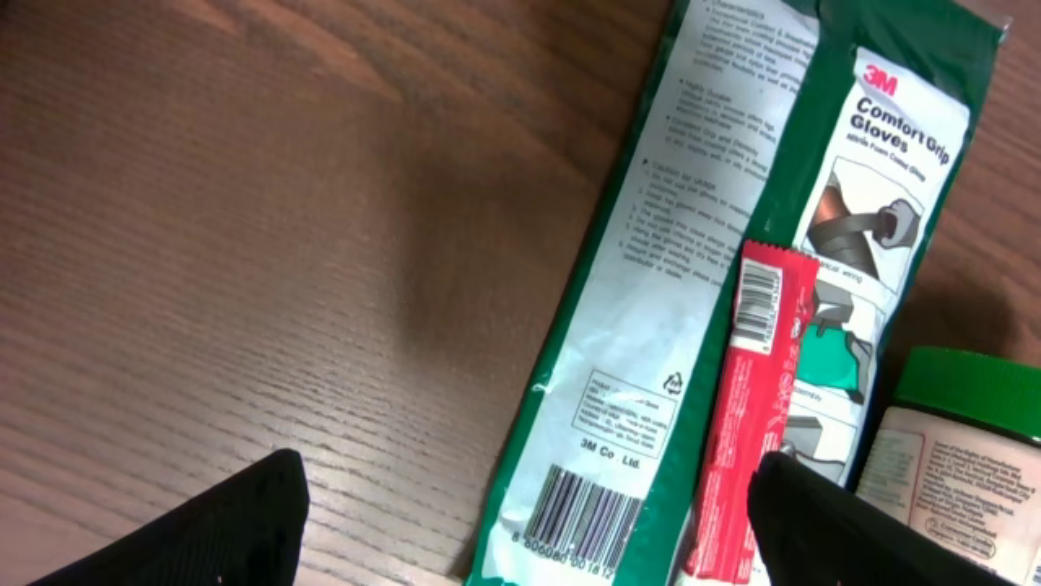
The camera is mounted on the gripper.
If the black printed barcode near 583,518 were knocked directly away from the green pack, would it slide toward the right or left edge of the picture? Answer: Left.
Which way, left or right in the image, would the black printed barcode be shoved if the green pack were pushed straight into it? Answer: Left.
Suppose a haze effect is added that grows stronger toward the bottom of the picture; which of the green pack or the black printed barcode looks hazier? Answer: The black printed barcode.
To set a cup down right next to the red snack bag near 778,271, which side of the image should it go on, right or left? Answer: Right.
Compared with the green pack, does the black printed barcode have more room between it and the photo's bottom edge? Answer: No.
